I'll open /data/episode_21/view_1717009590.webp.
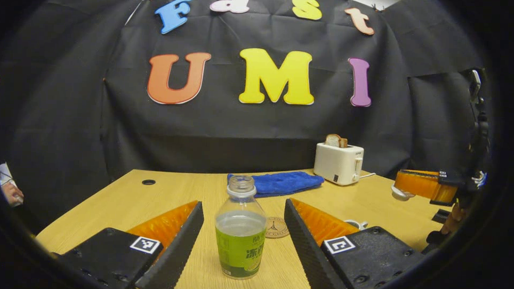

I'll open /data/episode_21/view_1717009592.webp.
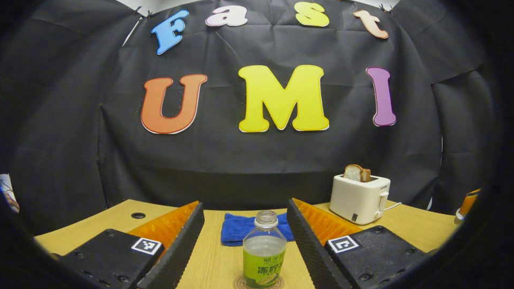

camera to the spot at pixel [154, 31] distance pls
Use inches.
24.6 inches
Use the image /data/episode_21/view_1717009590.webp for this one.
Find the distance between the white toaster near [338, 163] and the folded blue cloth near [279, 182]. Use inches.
9.1 inches
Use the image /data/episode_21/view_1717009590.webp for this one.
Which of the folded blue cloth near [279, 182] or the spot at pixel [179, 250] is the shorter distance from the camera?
The spot at pixel [179, 250]
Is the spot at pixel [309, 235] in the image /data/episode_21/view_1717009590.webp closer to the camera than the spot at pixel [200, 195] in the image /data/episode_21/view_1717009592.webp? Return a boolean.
True
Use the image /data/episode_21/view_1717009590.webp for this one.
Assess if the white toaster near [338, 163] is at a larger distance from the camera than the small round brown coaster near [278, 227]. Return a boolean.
True
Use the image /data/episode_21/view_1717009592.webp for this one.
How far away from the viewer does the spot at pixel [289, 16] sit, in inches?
23.7 inches
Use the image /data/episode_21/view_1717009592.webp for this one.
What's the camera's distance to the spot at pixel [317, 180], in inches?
23.3 inches
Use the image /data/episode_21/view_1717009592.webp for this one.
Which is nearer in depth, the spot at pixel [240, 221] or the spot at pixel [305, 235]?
The spot at pixel [305, 235]
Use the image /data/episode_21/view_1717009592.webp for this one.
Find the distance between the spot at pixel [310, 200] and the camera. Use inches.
23.7 inches
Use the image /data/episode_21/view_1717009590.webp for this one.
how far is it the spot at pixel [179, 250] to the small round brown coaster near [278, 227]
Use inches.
10.9 inches
